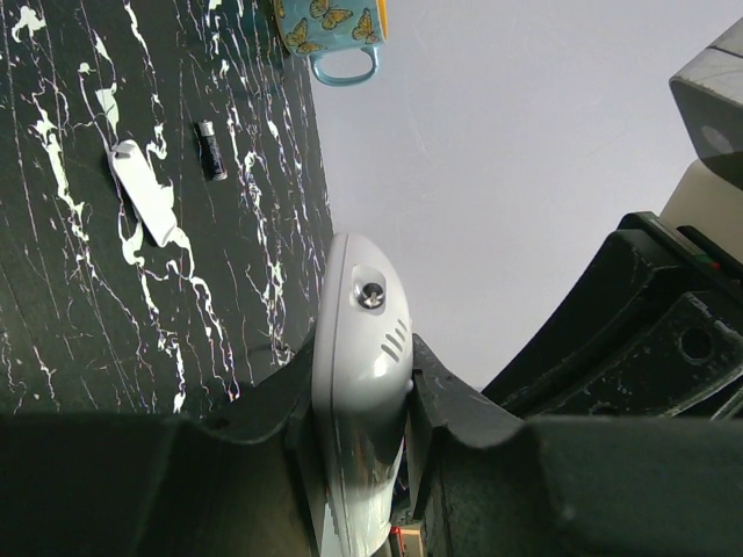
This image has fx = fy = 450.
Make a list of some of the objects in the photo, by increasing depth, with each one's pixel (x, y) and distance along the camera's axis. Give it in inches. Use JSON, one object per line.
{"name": "black battery", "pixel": [215, 164], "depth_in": 13.2}
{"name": "blue butterfly mug", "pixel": [310, 29], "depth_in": 19.5}

